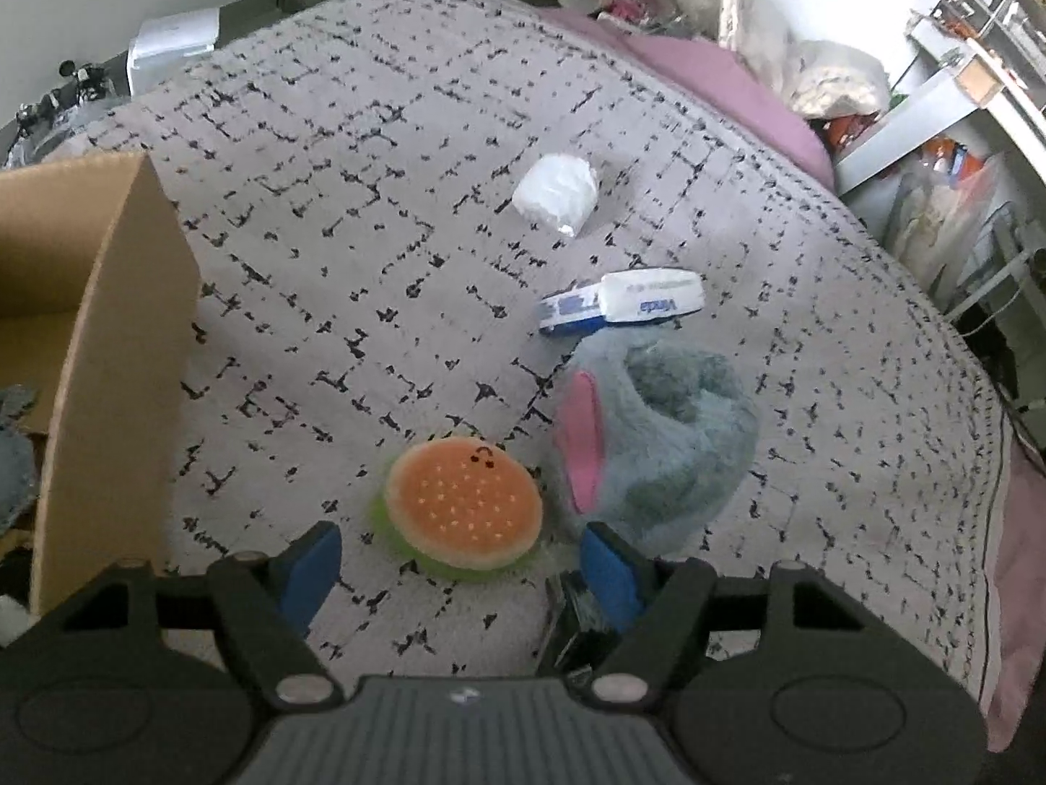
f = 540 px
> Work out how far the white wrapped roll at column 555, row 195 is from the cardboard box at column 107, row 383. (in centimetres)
23.1
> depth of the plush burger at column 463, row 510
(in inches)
7.3
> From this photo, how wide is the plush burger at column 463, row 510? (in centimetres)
5.8
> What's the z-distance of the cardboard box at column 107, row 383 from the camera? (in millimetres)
133
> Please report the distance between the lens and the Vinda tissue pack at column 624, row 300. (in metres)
0.197
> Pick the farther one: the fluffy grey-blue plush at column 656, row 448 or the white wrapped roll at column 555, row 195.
white wrapped roll
